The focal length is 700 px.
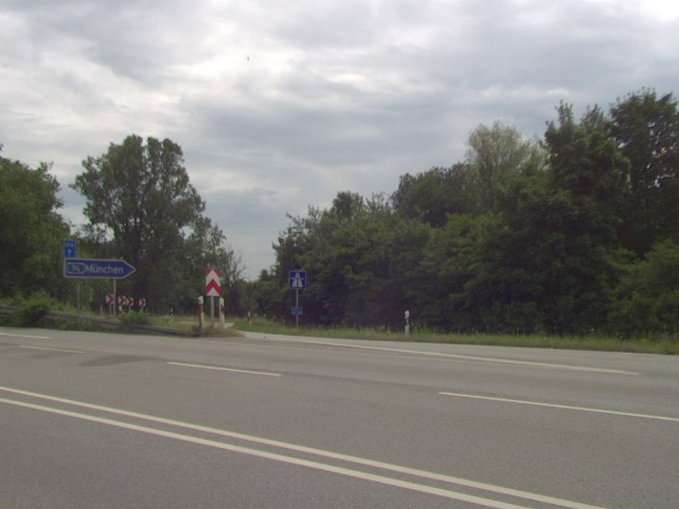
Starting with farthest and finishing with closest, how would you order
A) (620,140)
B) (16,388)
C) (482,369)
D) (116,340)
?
1. (620,140)
2. (116,340)
3. (482,369)
4. (16,388)

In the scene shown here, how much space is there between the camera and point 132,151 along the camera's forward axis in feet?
218

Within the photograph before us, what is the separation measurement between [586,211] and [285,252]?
92.4ft

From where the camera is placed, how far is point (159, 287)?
206 ft

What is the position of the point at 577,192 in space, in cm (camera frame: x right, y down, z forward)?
(1011, -254, 3077)

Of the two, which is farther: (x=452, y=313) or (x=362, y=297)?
(x=362, y=297)

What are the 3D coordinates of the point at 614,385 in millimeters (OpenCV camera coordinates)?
(3829, 1790, 10034)

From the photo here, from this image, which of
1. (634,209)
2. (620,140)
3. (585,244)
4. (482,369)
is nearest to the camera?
(482,369)

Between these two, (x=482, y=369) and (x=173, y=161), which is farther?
(x=173, y=161)

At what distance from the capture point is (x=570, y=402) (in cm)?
875

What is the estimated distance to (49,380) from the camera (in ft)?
36.0

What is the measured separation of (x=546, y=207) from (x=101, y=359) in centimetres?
2089

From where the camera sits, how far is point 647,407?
804 cm

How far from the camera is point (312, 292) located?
127 feet

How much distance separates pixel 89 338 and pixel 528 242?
18.3 metres

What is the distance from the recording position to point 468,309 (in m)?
31.2

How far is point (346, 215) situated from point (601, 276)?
33319 mm

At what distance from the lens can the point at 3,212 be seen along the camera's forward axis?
29105 millimetres

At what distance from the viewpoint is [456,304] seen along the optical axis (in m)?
32.4

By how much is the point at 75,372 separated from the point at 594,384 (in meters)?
8.33

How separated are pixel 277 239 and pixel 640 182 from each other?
26.8 metres

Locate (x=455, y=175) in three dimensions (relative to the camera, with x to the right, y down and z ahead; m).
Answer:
(8.75, -5.83, 54.32)

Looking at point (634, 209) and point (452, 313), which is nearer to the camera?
point (452, 313)
